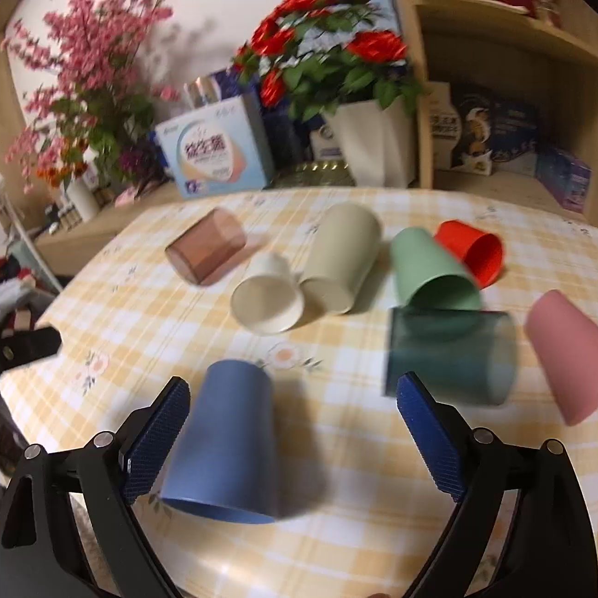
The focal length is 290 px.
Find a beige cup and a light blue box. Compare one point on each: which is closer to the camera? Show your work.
Beige cup: at (345, 250), depth ~ 26.2 cm
Light blue box: at (217, 150), depth ~ 60.4 cm
Compare the depths: 26.2 < 60.4
Closer to the camera: beige cup
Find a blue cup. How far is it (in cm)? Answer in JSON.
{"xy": [222, 472], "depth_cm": 12.6}
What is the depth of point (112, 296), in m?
0.40
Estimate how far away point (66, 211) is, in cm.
102.0
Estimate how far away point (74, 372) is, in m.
0.30
